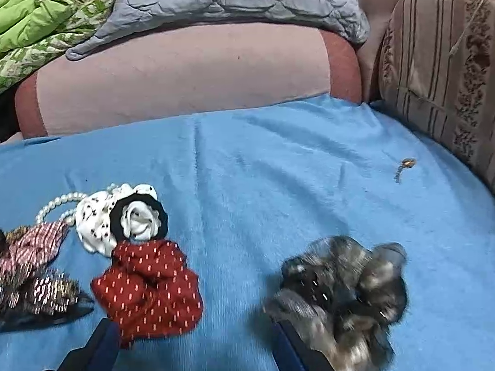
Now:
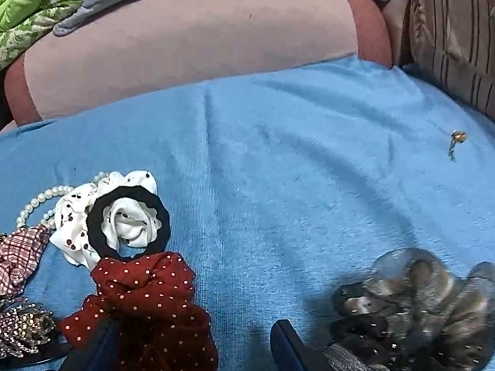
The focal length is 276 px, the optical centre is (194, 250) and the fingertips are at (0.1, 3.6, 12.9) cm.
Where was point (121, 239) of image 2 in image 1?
[131, 233]
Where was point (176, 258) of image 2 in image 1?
[173, 245]
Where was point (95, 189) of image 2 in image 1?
[111, 196]
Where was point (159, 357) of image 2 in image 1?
[164, 300]
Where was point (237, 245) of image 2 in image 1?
[216, 240]
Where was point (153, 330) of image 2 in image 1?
[159, 286]
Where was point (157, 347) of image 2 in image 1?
[162, 295]
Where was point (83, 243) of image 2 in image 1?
[104, 233]
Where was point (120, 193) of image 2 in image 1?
[135, 197]
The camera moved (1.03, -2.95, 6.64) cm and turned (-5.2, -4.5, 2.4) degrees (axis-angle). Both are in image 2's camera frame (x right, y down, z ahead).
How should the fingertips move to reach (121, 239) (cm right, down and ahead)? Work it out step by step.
In image 1: (131, 233)
Lens distortion: small
With the camera's turn undone = (131, 233) rotated by (5.2, 4.5, -2.4) degrees = (152, 210)
Parallax in x = 152 - 121 = 31 px
Pixels from centre = 152 - 194 = -42 px
Depth = (focal length * move right - pixels from centre * move ahead) / parallax = (276 * 1.03 - (-42) * 6.64) / 31 = (284.28 - (-278.88)) / 31 = 563.16 / 31 = 18.2 cm
Right of the camera = (x - centre x) * depth / focal length = (121 - 194) * 18.2 / 276 = -4.8 cm
Down from the camera = (y - centre y) * depth / focal length = (239 - 250) * 18.2 / 276 = -0.7 cm
Offset = (right, down, depth) - fingertips = (-4.8, -0.7, 18.2) - (0.1, 3.6, 12.9) = (-4.9, -4.3, 5.3) cm
Would closing now pinch that exact spot? no
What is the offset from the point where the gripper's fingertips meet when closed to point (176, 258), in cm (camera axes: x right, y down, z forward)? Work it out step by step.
In image 1: (173, 245)
Lens distortion: small
With the camera's turn undone = (173, 245) rotated by (5.2, 4.5, -2.4) degrees = (194, 220)
Parallax in y = 220 - 258 = -38 px
Pixels from centre = 220 - 250 = -30 px
Depth = (focal length * move down - pixels from centre * move ahead) / parallax = (276 * (-2.95) - (-30) * 6.64) / (-38) = (-814.2 - (-199.2)) / (-38) = -615 / (-38) = 16.2 cm
Right of the camera = (x - centre x) * depth / focal length = (176 - 194) * 16.2 / 276 = -1.1 cm
Down from the camera = (y - centre y) * depth / focal length = (258 - 250) * 16.2 / 276 = 0.5 cm
Offset = (right, down, depth) - fingertips = (-1.1, 0.5, 16.2) - (0.1, 3.6, 12.9) = (-1.2, -3.1, 3.3) cm
Would closing now pinch that exact spot? no
